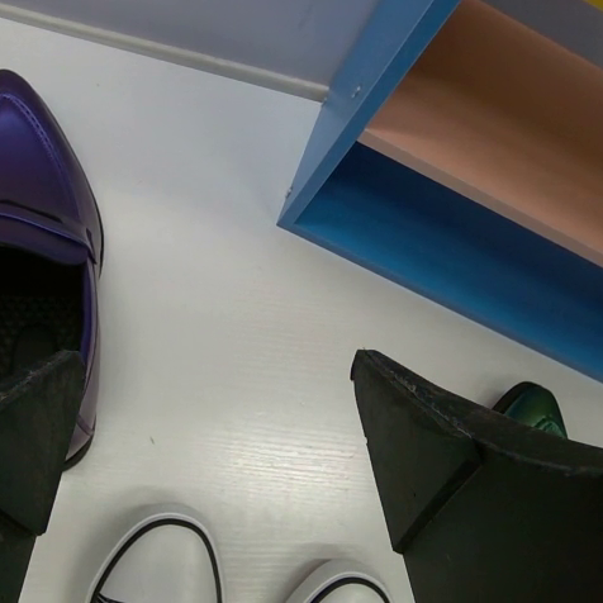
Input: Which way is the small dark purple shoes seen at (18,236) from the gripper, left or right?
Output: Left
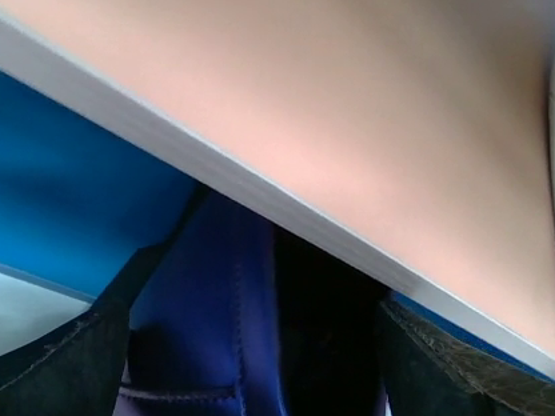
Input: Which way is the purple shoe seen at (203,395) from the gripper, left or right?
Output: Left
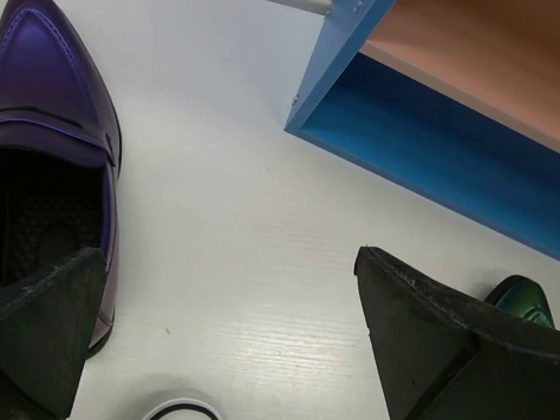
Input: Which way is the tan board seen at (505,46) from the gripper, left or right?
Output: Right
